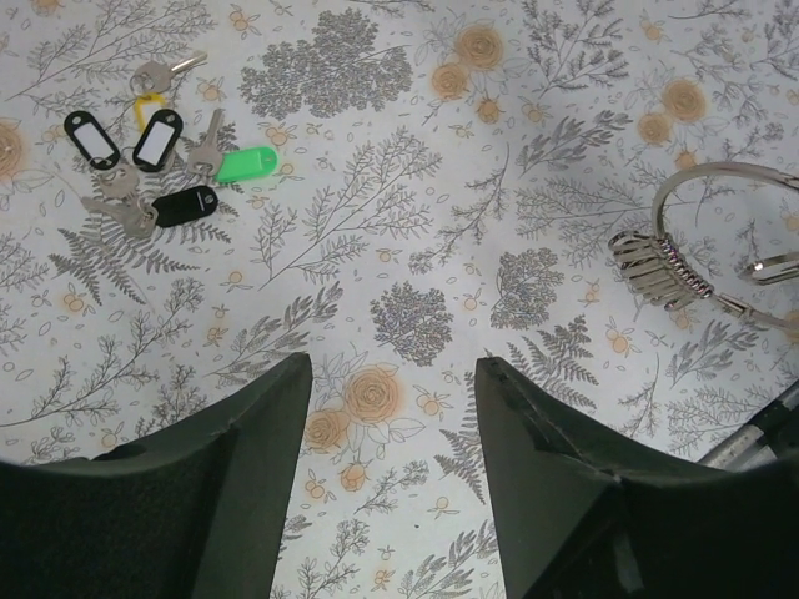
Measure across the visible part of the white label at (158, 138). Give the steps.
Real size ≈ 2.9 cm
Edges: (146, 161), (166, 125)
Size in the image = √((166 − 146)² + (161 − 125)²) = 41 px
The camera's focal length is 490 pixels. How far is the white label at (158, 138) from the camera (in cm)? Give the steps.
Distance = focal length × real size / size in the image = 490 × 2.9 / 41 = 34.7 cm
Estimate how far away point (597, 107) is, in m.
0.397
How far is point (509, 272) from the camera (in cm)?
36.8
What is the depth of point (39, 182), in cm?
33.1
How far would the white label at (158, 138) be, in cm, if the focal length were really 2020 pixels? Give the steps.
Distance = focal length × real size / size in the image = 2020 × 2.9 / 41 = 142.9 cm
